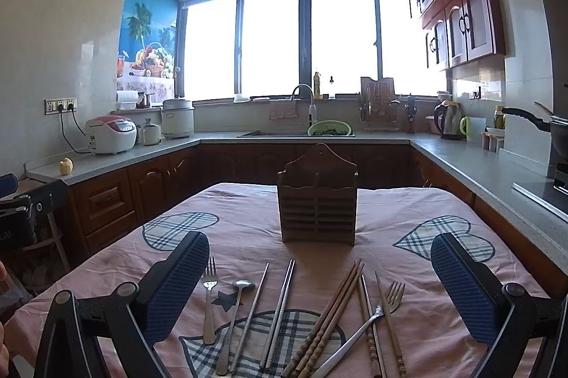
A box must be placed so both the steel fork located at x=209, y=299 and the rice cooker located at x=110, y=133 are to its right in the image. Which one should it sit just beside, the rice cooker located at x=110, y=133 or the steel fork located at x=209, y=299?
the rice cooker

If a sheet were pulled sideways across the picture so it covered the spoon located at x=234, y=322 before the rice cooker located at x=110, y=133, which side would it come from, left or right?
right

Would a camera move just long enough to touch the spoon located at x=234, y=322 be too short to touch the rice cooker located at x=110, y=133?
yes

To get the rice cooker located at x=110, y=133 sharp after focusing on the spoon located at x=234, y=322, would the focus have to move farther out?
yes

